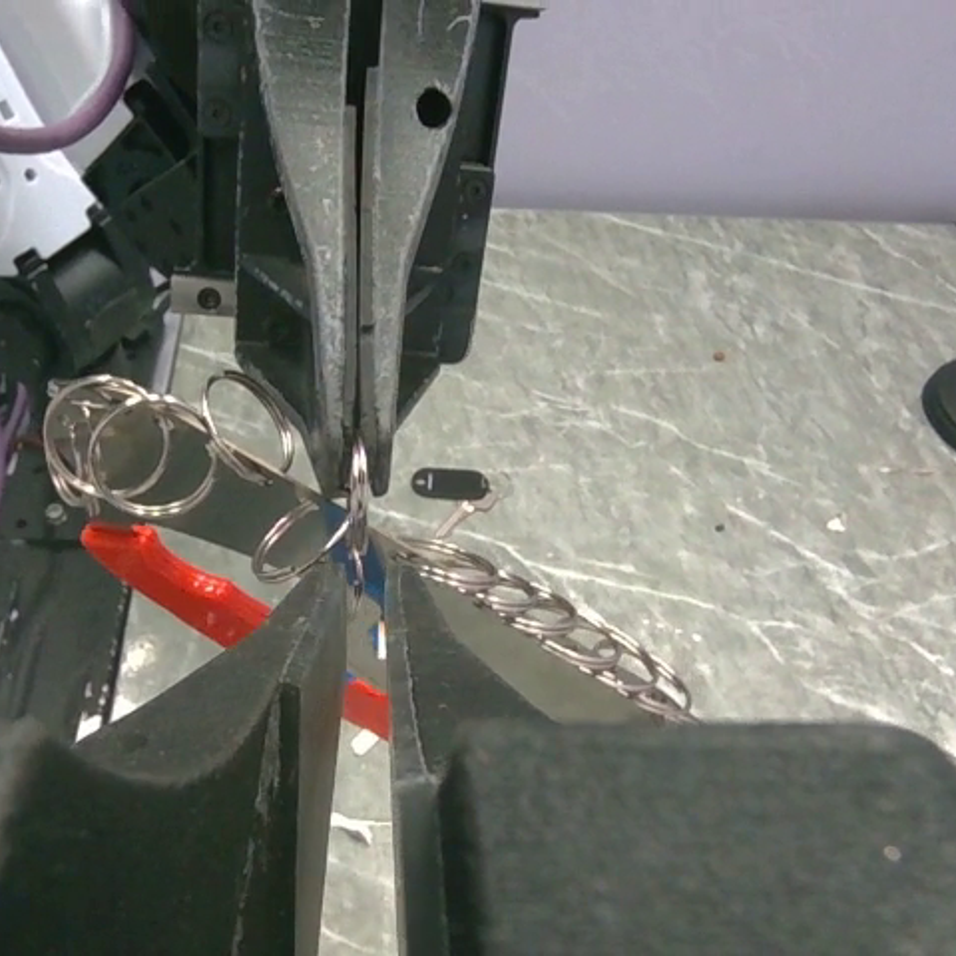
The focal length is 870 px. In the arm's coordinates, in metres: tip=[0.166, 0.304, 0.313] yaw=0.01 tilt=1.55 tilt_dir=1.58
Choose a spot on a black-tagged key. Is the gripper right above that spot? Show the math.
Black-tagged key: pixel (435, 482)
Spot straight below the gripper: (342, 941)
Offset right in the picture ≈ 0.050 m
Offset up in the picture ≈ 0.263 m
Picture right, in the arm's axes = (cos(yaw), sin(yaw)) = (cos(0.01), sin(0.01)) = (1.000, 0.010)
Picture up, in the arm's axes = (-sin(yaw), cos(yaw)) = (-0.010, 1.000)
Move = offset right × picture right + offset up × picture up = 0.050 × (1.000, 0.010) + 0.263 × (-0.010, 1.000) = (0.047, 0.264) m
Target = tip + move = (0.166, 0.304) + (0.047, 0.264) = (0.213, 0.568) m
Length of the move = √(0.047² + 0.264²) = 0.268 m
Lined up (within 0.02 m)? 0.268 ≥ 0.02, so no
